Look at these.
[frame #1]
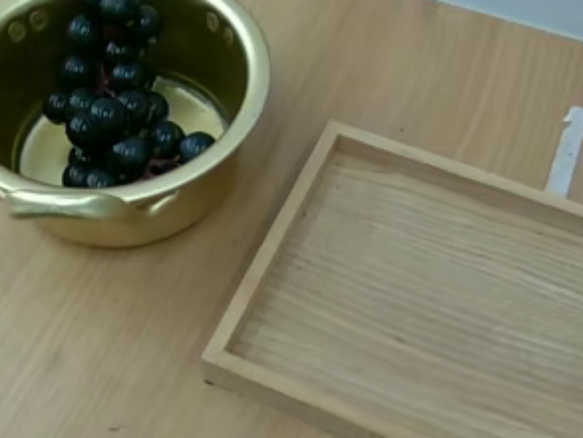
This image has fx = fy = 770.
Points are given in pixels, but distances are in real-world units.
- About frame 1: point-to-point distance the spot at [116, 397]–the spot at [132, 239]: 3.2 inches.
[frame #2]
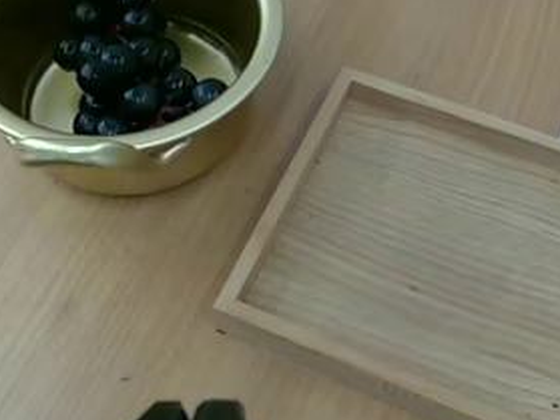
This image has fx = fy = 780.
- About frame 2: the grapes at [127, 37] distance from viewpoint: 16.3 inches.
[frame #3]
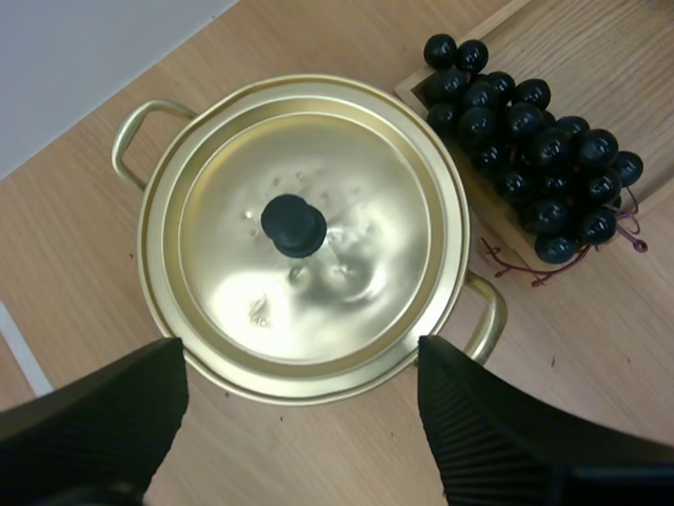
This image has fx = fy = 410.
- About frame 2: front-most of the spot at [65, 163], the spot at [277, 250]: The spot at [65, 163].
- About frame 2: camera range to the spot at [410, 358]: 14.1 inches.
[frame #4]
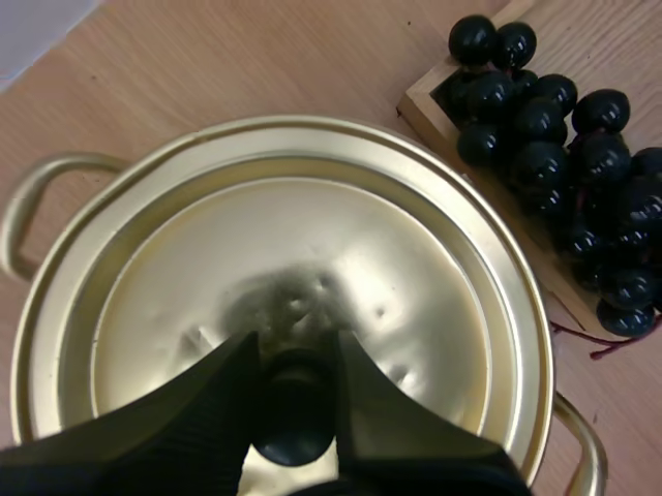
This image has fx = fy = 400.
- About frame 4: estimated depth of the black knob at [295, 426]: 4.4 inches.
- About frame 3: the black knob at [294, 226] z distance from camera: 7.1 inches.
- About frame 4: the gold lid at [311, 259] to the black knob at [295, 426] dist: 2.2 inches.
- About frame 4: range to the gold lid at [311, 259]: 5.6 inches.
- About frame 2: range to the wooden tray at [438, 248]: 15.3 inches.
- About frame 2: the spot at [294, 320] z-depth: 14.5 inches.
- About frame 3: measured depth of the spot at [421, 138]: 8.3 inches.
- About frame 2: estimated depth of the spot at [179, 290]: 15.2 inches.
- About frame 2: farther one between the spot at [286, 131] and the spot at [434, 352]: The spot at [286, 131].
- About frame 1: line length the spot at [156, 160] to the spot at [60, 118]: 2.7 inches.
